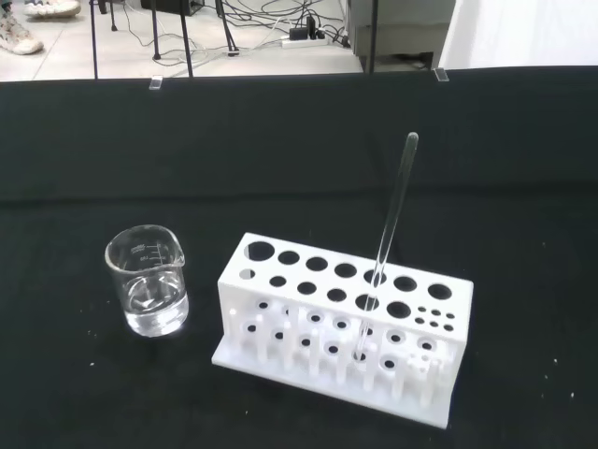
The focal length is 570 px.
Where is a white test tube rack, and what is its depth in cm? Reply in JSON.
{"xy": [293, 301], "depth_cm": 51.2}
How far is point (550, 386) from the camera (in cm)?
54.9
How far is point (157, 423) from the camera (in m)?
0.52
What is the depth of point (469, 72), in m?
1.02
